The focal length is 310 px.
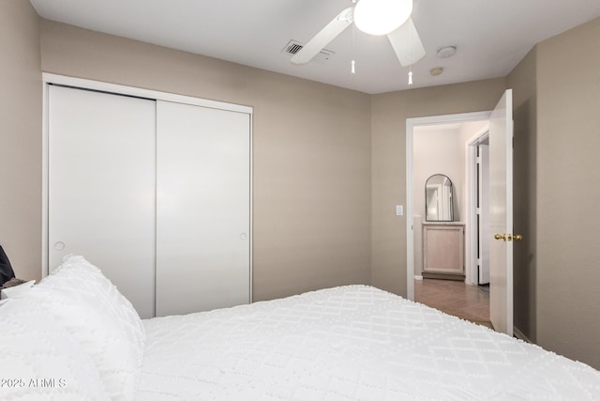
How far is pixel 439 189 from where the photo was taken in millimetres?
5281

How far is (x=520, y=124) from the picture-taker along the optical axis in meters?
2.72

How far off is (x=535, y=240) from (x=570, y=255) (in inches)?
9.6

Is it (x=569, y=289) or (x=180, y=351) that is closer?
(x=180, y=351)

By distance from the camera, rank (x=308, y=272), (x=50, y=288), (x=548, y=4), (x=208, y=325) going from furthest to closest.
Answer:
1. (x=308, y=272)
2. (x=548, y=4)
3. (x=208, y=325)
4. (x=50, y=288)

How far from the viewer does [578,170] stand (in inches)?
85.7

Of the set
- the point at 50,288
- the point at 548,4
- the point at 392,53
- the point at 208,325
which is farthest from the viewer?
the point at 392,53

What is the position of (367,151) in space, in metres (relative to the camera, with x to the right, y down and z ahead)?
(0.77, -0.56, 3.54)

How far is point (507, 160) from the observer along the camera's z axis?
2.42 m

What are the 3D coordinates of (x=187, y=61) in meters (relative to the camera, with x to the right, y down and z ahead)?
(-0.95, -1.17, 2.59)

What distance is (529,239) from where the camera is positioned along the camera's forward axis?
2559 millimetres

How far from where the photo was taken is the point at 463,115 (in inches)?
125

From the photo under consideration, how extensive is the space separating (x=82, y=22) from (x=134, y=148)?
2.99ft

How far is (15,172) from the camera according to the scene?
1.70 meters

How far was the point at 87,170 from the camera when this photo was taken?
2.25 metres

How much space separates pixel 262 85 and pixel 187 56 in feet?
2.30

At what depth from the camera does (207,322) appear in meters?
1.49

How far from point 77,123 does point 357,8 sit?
6.85 ft

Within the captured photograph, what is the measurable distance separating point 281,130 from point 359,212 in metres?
1.27

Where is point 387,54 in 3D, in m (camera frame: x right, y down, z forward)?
(0.75, -1.24, 2.61)

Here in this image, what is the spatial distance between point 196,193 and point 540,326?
116 inches

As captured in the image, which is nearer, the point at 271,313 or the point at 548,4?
the point at 271,313

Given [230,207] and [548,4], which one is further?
[230,207]
